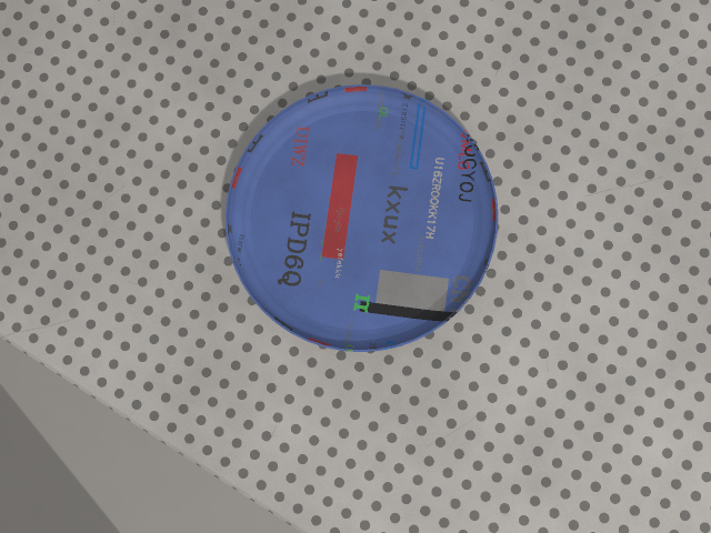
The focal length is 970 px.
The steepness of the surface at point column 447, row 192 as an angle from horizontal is 0 degrees.
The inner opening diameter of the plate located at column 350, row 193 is 14cm.
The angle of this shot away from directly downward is 10 degrees.
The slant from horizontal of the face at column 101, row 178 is 0 degrees.
